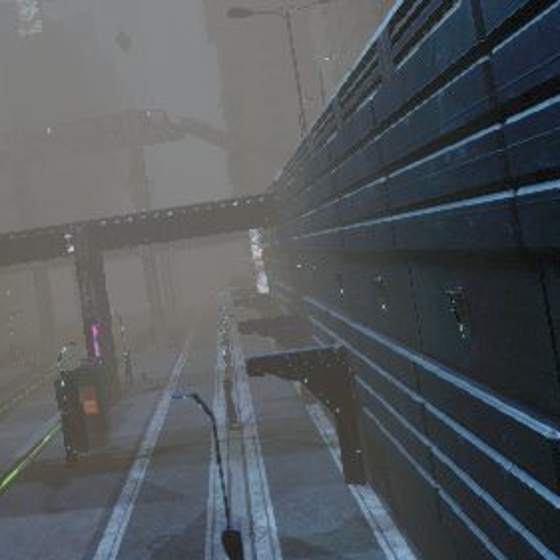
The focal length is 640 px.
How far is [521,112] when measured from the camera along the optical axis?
8850 mm

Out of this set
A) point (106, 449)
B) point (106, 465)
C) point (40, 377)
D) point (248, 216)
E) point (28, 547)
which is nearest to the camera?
point (28, 547)

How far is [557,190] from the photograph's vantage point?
7957 millimetres

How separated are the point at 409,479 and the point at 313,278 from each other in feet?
44.6

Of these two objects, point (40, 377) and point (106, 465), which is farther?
point (40, 377)

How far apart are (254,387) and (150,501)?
18.3 metres

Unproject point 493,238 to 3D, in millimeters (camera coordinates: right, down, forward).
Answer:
(2927, -655, 9907)

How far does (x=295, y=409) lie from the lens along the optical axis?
3578 centimetres

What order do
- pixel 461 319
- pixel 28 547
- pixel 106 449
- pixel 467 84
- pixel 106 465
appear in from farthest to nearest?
pixel 106 449, pixel 106 465, pixel 28 547, pixel 461 319, pixel 467 84

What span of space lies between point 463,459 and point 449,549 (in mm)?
4021

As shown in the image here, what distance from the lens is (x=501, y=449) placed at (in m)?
11.2

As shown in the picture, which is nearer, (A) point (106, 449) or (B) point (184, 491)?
(B) point (184, 491)

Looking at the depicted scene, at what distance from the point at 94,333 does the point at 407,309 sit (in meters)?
25.8

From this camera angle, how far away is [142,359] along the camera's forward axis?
2341 inches

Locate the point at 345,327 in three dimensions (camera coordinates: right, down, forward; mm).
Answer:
(2064, 1570, 23414)

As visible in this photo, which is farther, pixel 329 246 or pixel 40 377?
pixel 40 377

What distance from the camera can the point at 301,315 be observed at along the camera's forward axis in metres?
36.1

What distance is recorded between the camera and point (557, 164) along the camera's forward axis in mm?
7840

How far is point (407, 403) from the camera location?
54.4 feet

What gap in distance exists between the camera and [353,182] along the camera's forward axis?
59.6 feet

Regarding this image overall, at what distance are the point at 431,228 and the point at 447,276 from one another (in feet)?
3.21

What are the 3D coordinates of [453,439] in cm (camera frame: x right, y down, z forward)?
(315, 299, 1353)

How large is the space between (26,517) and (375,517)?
1264 cm
